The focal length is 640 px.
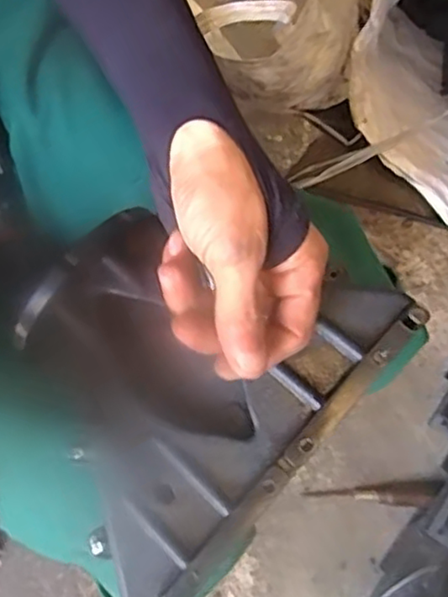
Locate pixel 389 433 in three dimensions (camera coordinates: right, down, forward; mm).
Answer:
(197, 162, 863)

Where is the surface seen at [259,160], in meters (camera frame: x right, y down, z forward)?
(0.015, -0.066, 0.301)

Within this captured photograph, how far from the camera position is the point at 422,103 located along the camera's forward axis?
3.044 ft

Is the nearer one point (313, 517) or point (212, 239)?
point (212, 239)

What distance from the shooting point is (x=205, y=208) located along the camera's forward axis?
28.9cm

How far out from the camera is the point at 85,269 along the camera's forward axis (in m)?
0.35

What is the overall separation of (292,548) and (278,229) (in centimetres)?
61.2

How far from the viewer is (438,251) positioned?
2.979 ft

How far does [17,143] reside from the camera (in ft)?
1.38

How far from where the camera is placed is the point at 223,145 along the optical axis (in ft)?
0.96

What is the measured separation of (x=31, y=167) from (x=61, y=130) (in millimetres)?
38

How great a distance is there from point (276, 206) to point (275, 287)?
4.4 centimetres

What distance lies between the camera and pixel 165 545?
324 millimetres

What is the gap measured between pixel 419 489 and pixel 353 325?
0.55 m

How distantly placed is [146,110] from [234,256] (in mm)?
95

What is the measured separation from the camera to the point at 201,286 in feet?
1.09

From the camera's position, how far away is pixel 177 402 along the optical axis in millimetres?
349

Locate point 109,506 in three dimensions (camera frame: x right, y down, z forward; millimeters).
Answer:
(-61, 106, 336)

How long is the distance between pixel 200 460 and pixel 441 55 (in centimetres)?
78.7
